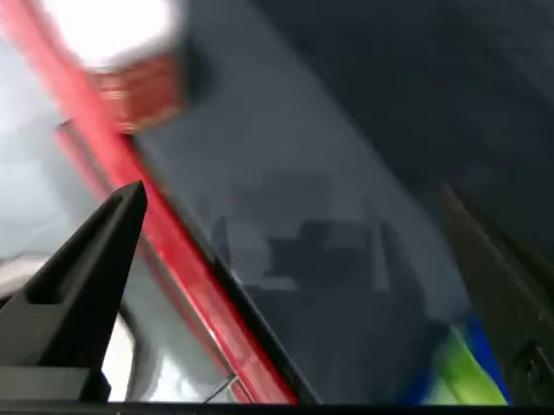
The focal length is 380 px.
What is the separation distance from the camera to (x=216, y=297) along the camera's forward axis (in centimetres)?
23.5

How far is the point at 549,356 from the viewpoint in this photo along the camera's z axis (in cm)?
7.5

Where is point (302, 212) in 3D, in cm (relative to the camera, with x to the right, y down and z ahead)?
(1.7, 0.4, 25.4)

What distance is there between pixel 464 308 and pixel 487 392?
63mm

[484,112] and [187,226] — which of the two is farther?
[484,112]

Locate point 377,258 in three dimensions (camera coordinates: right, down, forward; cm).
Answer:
(6.6, 3.4, 25.1)

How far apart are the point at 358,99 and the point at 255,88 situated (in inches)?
3.08

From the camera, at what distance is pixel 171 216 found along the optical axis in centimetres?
24.3

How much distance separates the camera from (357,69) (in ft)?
0.98

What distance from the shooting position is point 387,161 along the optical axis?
0.903 ft

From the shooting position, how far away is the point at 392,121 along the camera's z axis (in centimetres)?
28.7

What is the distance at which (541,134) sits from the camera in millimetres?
301

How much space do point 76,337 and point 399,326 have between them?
0.680 ft

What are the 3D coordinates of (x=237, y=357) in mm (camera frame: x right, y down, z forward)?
(-25, 95, 236)

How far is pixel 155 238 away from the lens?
0.827 feet

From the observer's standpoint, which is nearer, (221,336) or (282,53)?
(221,336)

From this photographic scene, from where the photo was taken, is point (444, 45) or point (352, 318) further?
point (444, 45)

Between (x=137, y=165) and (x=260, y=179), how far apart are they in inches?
3.27

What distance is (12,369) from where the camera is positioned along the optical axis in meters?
0.06

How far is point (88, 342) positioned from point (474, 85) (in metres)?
0.33

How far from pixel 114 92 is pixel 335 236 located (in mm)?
160
